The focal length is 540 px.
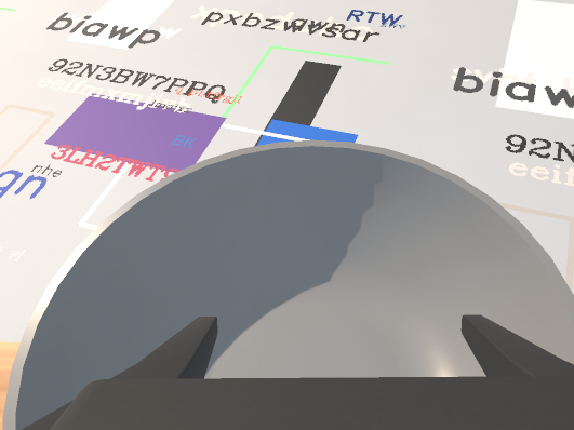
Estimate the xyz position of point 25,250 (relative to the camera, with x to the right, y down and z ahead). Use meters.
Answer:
(-0.105, 0.014, 0.220)

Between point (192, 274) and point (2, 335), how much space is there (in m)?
0.074

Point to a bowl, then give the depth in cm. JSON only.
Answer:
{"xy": [294, 277], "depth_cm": 19.0}

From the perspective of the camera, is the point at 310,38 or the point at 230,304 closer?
the point at 230,304

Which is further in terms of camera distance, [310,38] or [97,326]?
[310,38]

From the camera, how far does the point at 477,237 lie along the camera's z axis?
162 millimetres

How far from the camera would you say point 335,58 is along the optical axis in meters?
0.285

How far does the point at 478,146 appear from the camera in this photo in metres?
0.232

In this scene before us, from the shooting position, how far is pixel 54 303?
0.502 feet

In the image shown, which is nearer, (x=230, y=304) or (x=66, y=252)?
(x=230, y=304)

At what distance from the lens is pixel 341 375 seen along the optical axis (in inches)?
6.54

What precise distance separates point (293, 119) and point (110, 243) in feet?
0.388

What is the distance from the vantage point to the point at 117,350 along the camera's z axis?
164mm

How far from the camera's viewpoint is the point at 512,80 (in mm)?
259

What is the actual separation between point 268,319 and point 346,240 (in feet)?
0.125

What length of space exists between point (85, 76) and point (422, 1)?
19.6 cm

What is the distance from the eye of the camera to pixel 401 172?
17.5 centimetres

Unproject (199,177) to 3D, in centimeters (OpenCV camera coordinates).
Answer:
(-2.9, -1.2, 18.1)
